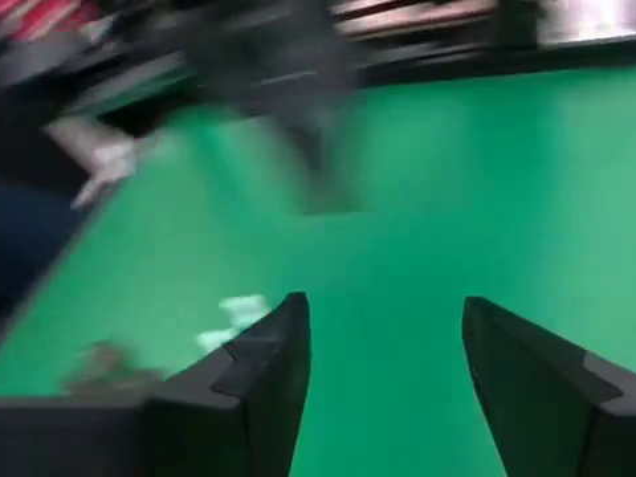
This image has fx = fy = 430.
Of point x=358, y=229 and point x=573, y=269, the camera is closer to point x=573, y=269.
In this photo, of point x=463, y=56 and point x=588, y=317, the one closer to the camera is point x=588, y=317.
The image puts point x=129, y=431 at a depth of 3.8 cm.
